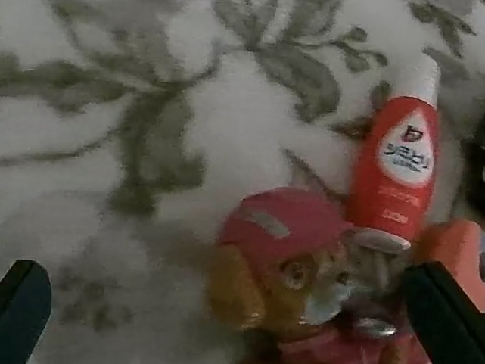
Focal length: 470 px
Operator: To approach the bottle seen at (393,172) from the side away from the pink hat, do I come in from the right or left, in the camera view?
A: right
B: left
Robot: A
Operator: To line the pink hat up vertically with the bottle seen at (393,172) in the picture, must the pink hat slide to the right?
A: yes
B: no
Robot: A
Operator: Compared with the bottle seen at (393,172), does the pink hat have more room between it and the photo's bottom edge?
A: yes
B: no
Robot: B
